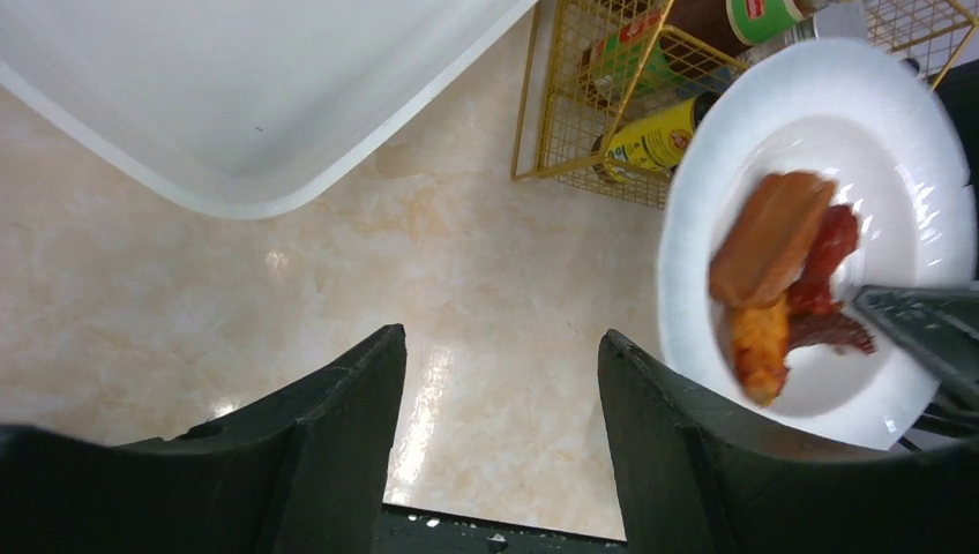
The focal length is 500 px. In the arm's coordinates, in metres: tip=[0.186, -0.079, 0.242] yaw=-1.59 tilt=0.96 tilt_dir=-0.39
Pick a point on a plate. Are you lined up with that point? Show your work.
Plate: at (704, 195)
Where the gripper would land if lowered straight down: (349, 303)
Gap right in the image ≈ 0.098 m
Gap up in the image ≈ 0.052 m
Image right, in the arm's axes = (cos(yaw), sin(yaw)) = (cos(-1.59), sin(-1.59)) = (-0.019, -1.000)
Image up, in the arm's axes = (-sin(yaw), cos(yaw)) = (1.000, -0.019)
Move = gap right * image right + gap up * image up = 0.098 * (-0.019, -1.000) + 0.052 * (1.000, -0.019) = (0.050, -0.099) m
Goal = tip + move = (0.186, -0.079) + (0.050, -0.099) = (0.236, -0.178) m
Length of the move = sqrt(0.050^2 + (-0.099)^2) = 0.111 m
Lined up (within 0.02 m)? 0.111 >= 0.02, so no
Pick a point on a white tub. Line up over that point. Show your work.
White tub: at (232, 103)
Where the gripper would land if lowered straight down: (349, 303)
Gap right in the image ≈ -0.076 m
Gap up in the image ≈ 0.132 m
Image right, in the arm's axes = (cos(yaw), sin(yaw)) = (cos(-1.59), sin(-1.59)) = (-0.019, -1.000)
Image up, in the arm's axes = (-sin(yaw), cos(yaw)) = (1.000, -0.019)
Move = gap right * image right + gap up * image up = -0.076 * (-0.019, -1.000) + 0.132 * (1.000, -0.019) = (0.133, 0.073) m
Goal = tip + move = (0.186, -0.079) + (0.133, 0.073) = (0.319, -0.006) m
Length of the move = sqrt(0.133^2 + 0.073^2) = 0.152 m
Lined up already (within 0.02 m)? 0.152 >= 0.02, so no
